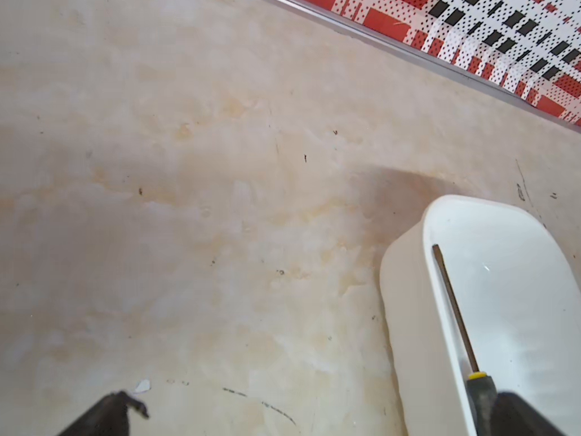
In the photo, the bin at (x=399, y=310) is found to the right of the gripper.
The gripper's remaining advance to be level with the screwdriver at (x=457, y=310) is 6.9 inches.
To line up with the screwdriver at (x=457, y=310), the gripper must shift right.
